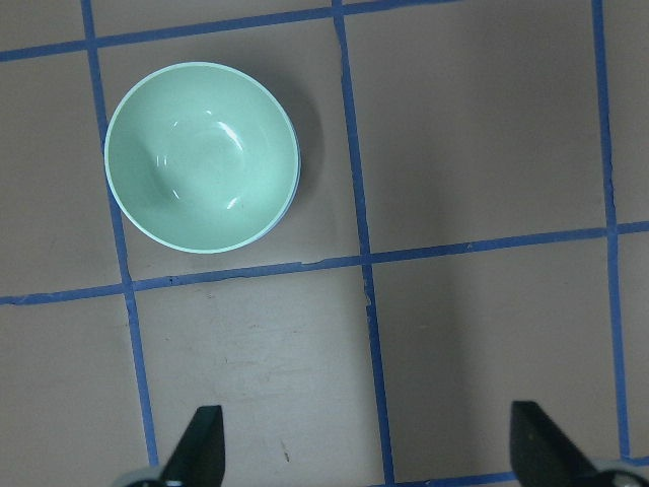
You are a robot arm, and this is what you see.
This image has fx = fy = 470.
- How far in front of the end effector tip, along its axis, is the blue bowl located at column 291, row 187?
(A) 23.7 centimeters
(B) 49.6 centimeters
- A
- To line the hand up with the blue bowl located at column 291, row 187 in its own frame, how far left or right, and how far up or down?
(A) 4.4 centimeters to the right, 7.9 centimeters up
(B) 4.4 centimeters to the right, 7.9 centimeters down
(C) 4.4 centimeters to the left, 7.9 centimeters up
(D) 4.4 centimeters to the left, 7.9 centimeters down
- C
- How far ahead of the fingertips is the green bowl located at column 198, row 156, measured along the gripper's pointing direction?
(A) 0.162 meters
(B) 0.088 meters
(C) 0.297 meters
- C
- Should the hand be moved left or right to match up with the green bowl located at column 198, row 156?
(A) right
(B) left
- B
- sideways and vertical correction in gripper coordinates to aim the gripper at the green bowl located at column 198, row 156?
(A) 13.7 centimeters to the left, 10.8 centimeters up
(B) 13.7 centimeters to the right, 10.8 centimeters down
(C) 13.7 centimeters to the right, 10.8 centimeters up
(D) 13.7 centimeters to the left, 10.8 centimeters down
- A
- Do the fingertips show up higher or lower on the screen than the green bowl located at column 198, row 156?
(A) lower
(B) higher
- A
